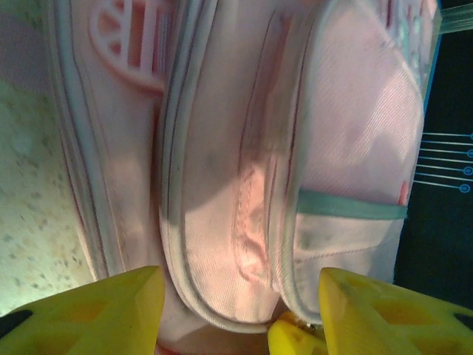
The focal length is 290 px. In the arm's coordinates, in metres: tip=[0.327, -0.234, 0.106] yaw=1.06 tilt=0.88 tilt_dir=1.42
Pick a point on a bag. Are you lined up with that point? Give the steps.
Bag: pixel (242, 157)
Going straight down, the gripper lands at: (174, 249)
Error right in the image ≈ 0.031 m
Error up in the image ≈ 0.036 m
Image right, in the arm's axes = (cos(yaw), sin(yaw)) = (cos(1.06), sin(1.06)) = (0.489, 0.872)
Image up, in the arm's axes = (-sin(yaw), cos(yaw)) = (-0.872, 0.489)
Move = error right · image right + error up · image up = 0.031 · (0.489, 0.872) + 0.036 · (-0.872, 0.489) = (-0.016, 0.045) m
Goal = tip + move = (0.327, -0.234) + (-0.016, 0.045) = (0.311, -0.189) m
Length of the move = √((-0.016)² + 0.045²) = 0.048 m
Lined up (within 0.02 m)? 0.048 ≥ 0.02, so no
